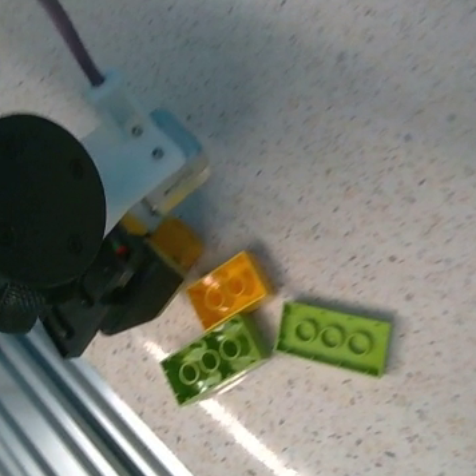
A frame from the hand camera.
| forward reach from fingertips to the green brick near [321, 334] | 181 mm |
| lateral gap from the fingertips to the green brick near [321, 334] | Right 61 mm |
